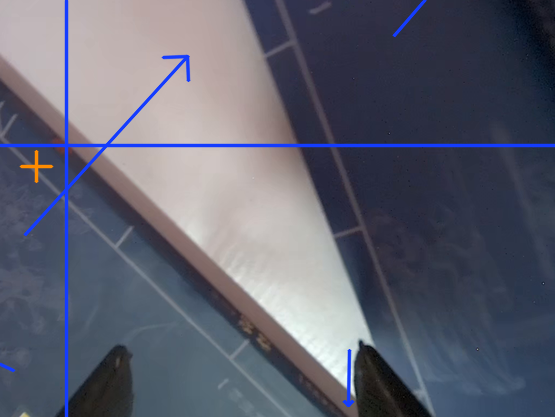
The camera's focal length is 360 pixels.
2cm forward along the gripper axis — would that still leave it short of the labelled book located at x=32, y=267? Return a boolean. True
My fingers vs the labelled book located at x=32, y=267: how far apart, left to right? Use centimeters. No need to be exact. Left 7cm
